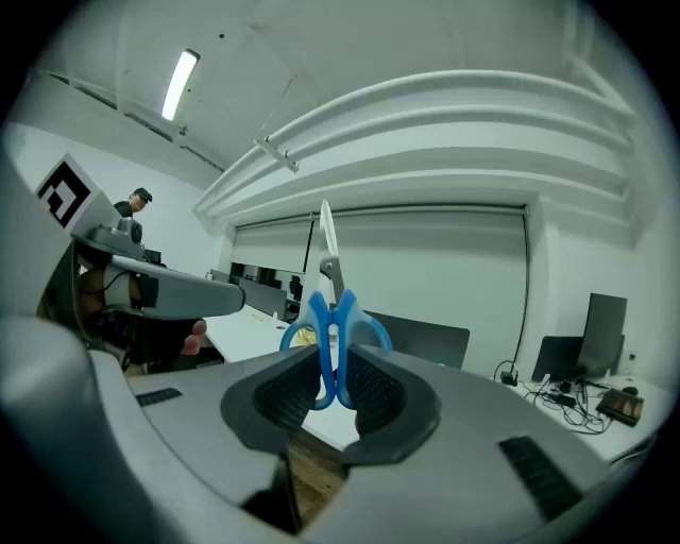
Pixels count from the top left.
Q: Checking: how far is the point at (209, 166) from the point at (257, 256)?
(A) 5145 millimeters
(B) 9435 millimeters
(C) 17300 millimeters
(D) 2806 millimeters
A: (D)
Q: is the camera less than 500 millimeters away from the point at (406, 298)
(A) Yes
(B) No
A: (B)
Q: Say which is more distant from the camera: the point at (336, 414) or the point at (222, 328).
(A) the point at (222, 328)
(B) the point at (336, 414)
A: (A)
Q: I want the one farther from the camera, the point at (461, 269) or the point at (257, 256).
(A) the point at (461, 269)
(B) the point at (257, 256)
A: (B)
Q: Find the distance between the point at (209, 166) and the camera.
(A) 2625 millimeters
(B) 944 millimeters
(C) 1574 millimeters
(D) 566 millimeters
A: (A)
